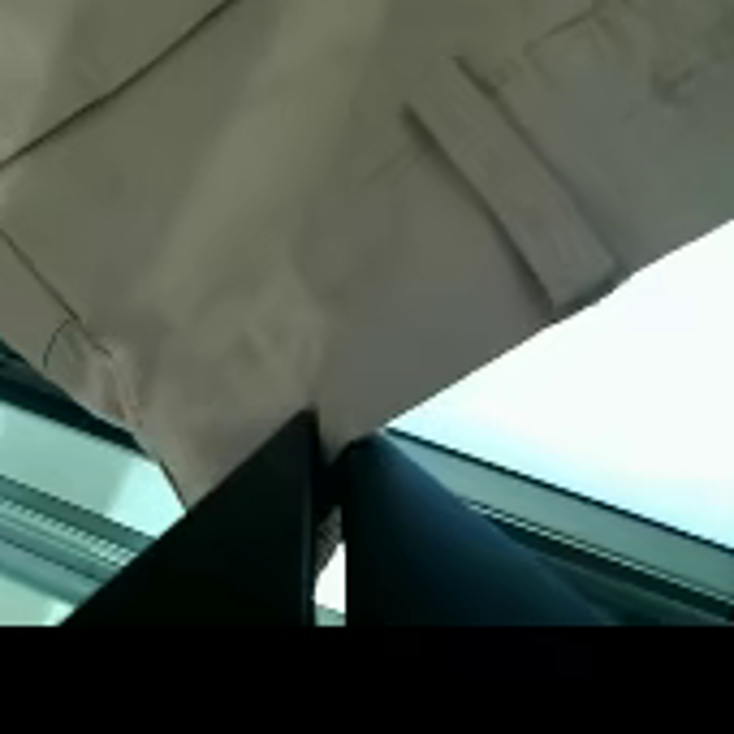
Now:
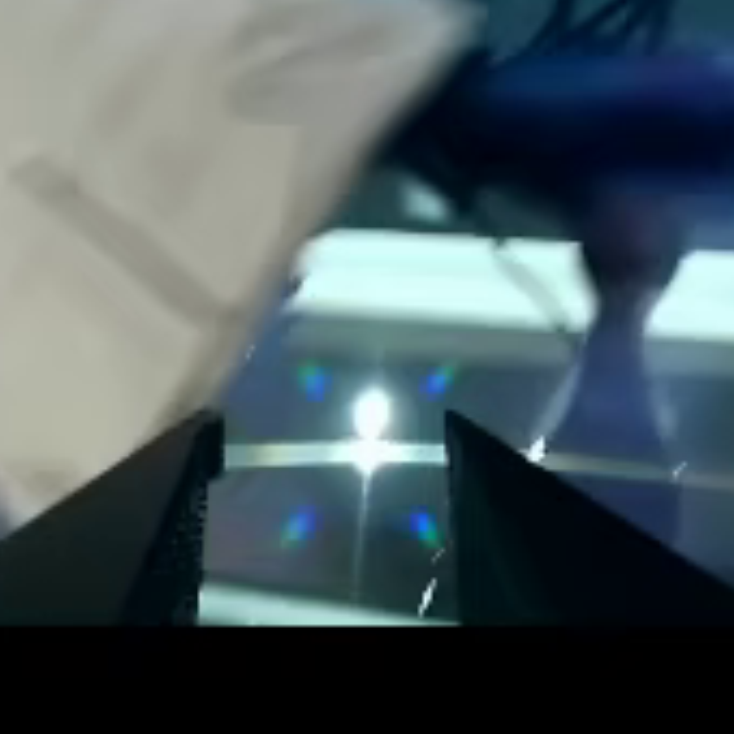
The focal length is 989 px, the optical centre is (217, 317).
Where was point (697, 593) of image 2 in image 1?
on the gripper
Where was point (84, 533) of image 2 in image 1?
on the gripper
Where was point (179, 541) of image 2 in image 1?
on the gripper
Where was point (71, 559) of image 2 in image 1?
on the gripper
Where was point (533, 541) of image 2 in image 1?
on the gripper
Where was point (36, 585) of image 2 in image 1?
on the gripper
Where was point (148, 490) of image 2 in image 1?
on the gripper
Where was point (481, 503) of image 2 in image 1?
on the gripper
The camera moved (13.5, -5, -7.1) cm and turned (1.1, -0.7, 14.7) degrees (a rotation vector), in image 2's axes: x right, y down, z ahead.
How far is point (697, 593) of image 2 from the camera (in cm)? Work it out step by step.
Match in image 1: it moves with the camera, so can't triangulate
Estimated depth ≈ 10.4 cm
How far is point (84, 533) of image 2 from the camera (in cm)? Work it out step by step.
Match in image 1: it moves with the camera, so can't triangulate
Estimated depth ≈ 11.8 cm
